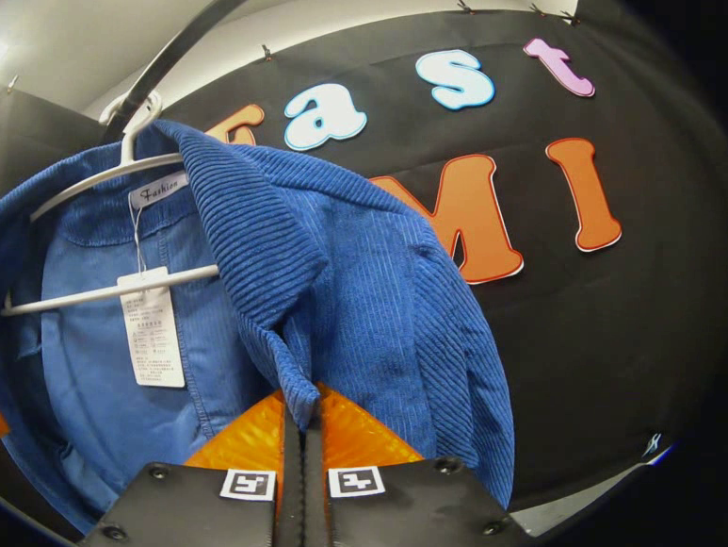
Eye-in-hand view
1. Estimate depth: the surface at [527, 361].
66.6 centimetres
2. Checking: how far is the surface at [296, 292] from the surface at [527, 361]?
74.2 centimetres
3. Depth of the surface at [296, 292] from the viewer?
14.3 centimetres
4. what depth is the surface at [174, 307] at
17.8 centimetres
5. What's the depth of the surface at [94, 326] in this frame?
16.2 centimetres
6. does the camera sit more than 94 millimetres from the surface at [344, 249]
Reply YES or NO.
YES
